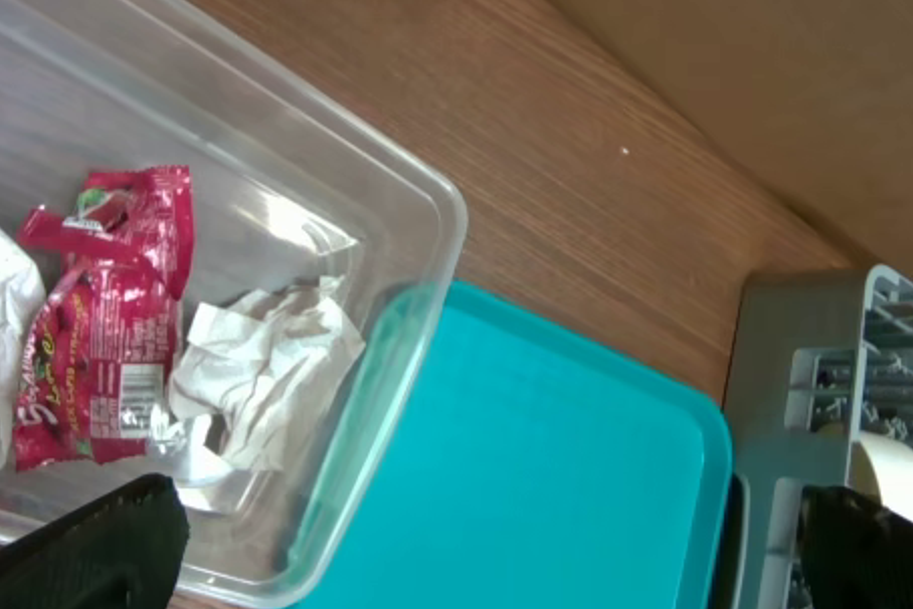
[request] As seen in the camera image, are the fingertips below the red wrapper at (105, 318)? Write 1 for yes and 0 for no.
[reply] 1
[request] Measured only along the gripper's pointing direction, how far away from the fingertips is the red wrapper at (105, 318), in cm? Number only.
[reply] 17.6
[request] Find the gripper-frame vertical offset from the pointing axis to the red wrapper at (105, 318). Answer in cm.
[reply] down by 6.8
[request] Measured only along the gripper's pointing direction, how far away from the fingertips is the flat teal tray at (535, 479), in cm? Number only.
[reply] 24.8
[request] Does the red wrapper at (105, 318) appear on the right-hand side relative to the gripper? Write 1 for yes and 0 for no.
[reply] 0
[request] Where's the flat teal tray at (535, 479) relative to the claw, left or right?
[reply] right
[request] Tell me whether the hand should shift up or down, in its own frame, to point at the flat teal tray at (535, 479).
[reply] down
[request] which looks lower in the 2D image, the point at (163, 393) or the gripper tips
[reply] the gripper tips
